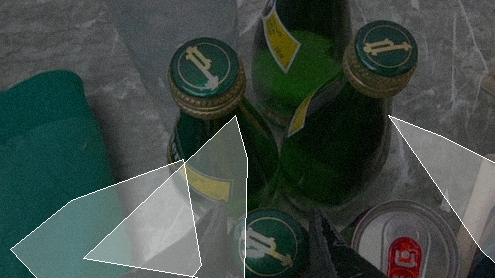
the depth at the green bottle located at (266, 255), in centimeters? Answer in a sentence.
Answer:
That's 13.1 centimetres.
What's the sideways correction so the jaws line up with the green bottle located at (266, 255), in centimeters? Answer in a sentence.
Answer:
It comes to 0.1 centimetres left.
